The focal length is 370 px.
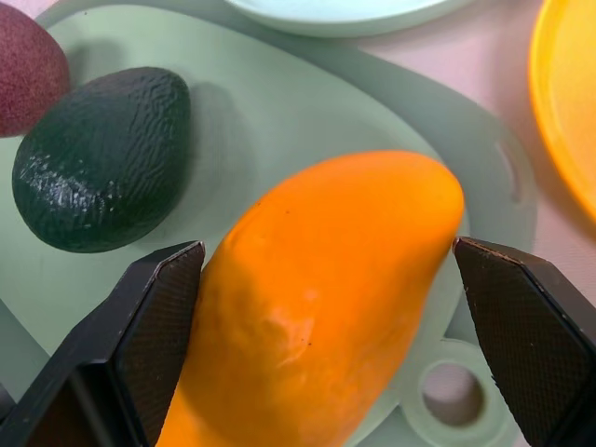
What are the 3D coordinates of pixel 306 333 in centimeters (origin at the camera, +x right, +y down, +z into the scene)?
(0.3, 2.2, 7.4)

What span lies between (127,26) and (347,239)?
17.6 cm

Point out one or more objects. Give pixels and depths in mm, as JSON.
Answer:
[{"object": "yellow fruit", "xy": [317, 307], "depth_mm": 76}]

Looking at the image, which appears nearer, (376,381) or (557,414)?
(557,414)

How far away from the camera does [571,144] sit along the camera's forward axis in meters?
0.11

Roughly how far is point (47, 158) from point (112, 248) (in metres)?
0.04

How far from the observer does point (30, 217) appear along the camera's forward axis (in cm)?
11.8

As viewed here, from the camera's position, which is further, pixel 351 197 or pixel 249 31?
pixel 249 31

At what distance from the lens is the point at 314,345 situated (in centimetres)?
7.4

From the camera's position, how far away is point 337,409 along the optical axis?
7.7 centimetres

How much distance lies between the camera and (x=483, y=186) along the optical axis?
0.12 m

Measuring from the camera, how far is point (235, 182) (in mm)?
146

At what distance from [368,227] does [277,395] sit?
0.131ft

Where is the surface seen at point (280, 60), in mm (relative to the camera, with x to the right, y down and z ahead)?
(-5, -70, 158)

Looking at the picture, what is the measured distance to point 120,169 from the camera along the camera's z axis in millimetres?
120

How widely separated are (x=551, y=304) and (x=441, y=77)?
10.3 centimetres

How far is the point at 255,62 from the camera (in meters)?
0.16

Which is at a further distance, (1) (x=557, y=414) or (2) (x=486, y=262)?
(2) (x=486, y=262)
